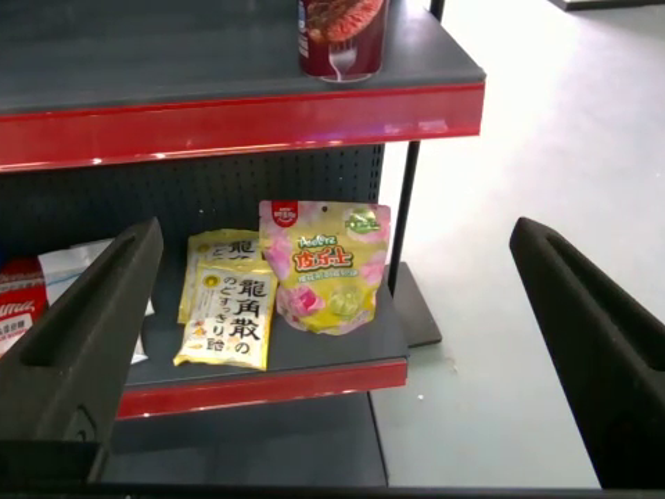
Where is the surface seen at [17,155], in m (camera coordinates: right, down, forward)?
(-0.227, -0.068, 0.314)

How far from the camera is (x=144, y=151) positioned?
328mm

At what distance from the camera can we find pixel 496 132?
205.4 centimetres

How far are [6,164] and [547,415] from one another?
132.2 centimetres

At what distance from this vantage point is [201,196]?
2.537ft

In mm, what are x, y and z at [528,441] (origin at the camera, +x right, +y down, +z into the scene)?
(495, 487, 1193)

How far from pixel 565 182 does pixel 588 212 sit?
168 millimetres

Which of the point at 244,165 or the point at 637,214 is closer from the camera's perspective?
the point at 244,165

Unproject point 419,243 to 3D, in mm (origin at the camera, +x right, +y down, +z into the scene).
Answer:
(301, -20, 1621)

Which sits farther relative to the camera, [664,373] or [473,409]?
[473,409]

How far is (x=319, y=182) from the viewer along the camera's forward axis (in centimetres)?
79.9

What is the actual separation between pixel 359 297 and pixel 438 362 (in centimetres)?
74.3

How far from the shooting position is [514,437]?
3.921 ft

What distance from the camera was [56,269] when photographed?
2.246ft

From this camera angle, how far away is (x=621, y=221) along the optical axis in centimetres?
175.0

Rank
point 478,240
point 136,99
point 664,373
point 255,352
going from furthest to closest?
point 478,240
point 255,352
point 136,99
point 664,373

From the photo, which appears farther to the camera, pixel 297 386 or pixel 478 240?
pixel 478 240

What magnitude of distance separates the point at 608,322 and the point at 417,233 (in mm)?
1581

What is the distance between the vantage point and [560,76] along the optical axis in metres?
2.373

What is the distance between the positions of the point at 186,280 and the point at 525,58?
7.821 feet

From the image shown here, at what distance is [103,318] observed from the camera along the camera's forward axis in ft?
0.284

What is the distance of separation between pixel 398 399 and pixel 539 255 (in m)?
1.191

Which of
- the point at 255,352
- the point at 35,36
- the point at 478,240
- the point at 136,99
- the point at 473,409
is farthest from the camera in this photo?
the point at 478,240
